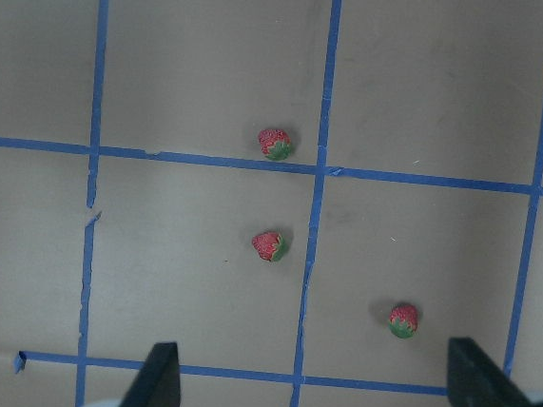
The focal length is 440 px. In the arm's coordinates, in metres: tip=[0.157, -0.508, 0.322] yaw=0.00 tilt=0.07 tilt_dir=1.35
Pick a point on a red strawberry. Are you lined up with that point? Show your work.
Red strawberry: at (274, 142)
Going straight down, the gripper lands at: (287, 234)
Gap right in the image ≈ -0.011 m
Gap up in the image ≈ 0.099 m
Image right, in the arm's axes = (cos(yaw), sin(yaw)) = (cos(0.00), sin(0.00)) = (1.000, 0.000)
Image up, in the arm's axes = (-sin(yaw), cos(yaw)) = (0.000, 1.000)
Move = gap right × image right + gap up × image up = -0.011 × (1.000, 0.000) + 0.099 × (0.000, 1.000) = (-0.011, 0.099) m
New position = tip + move = (0.157, -0.508) + (-0.011, 0.099) = (0.146, -0.409) m
Length of the move = √((-0.011)² + 0.099²) = 0.100 m
Lined up (within 0.02 m)? 0.100 ≥ 0.02, so no
